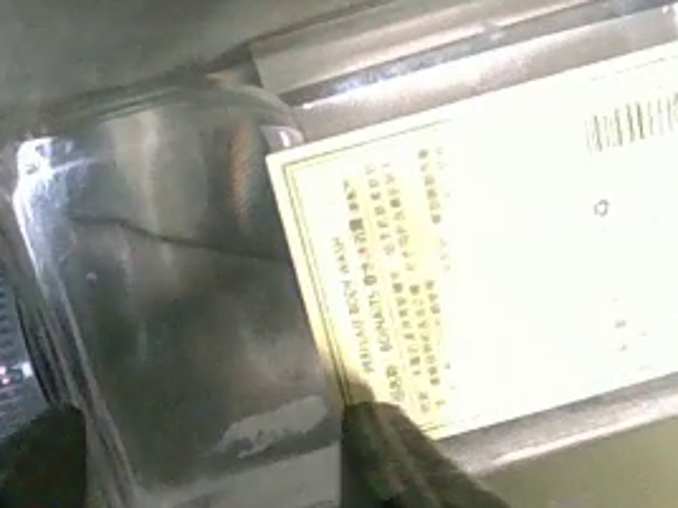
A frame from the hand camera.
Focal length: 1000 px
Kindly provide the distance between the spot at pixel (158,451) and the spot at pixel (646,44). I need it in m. Approximately 0.090m.
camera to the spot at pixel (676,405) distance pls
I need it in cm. Roughly 15.2cm from the viewpoint.
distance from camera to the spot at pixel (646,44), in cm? The camera is 13.5cm from the spot at pixel (646,44).
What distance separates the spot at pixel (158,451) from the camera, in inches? Depth: 5.9in.
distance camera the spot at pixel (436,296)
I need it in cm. It's about 14.2cm away.
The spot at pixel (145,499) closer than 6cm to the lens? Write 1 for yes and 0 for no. 0
